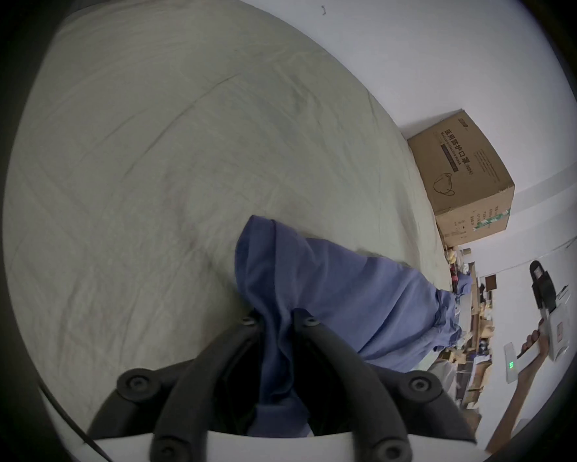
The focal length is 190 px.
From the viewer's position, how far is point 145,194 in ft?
0.259

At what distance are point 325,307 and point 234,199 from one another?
0.103 m

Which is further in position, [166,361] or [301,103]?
[301,103]

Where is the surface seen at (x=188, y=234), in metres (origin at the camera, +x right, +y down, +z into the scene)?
(-0.053, 0.002, 0.090)

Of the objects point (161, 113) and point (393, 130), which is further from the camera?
point (393, 130)

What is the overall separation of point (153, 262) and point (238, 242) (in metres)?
0.049

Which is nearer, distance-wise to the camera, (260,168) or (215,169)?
(215,169)

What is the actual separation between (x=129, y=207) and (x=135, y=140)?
4.5 centimetres

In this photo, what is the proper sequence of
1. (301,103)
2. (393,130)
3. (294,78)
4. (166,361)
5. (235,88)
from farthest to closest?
(393,130) → (294,78) → (301,103) → (235,88) → (166,361)

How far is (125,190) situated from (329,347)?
125mm

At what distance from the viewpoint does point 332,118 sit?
250 millimetres

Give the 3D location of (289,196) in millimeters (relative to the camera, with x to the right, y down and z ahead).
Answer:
(1, -27, 143)

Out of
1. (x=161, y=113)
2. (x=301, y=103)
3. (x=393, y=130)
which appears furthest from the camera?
(x=393, y=130)

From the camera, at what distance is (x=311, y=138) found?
0.622 feet

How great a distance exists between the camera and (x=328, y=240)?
0.514 feet

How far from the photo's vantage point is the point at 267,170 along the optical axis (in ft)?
0.447

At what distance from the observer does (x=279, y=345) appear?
0.085 meters

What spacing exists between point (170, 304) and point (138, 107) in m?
0.131

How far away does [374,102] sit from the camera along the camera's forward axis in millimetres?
651

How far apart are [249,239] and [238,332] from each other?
55 millimetres

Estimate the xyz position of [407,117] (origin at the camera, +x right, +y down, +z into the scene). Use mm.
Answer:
(742, -693, 849)

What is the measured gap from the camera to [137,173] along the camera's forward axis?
77 millimetres

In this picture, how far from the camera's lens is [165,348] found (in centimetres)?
6.5
